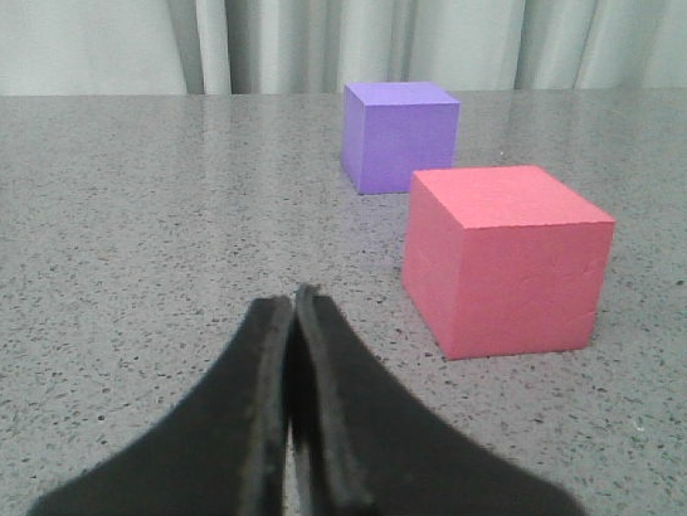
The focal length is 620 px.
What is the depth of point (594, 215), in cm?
23.4
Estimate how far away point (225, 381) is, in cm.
8.5
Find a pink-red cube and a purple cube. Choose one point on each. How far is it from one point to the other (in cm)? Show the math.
Pink-red cube: at (503, 257), depth: about 23.1 cm
Purple cube: at (400, 132), depth: about 38.5 cm
Difference in the image plane: about 6.3 cm
Depth difference = 38.5 - 23.1 = 15.4 cm
Total distance = sqrt(difference in the image plane^2 + depth difference^2) = sqrt(6.3^2 + 15.4^2) = 16.6 cm
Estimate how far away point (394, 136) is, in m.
0.385
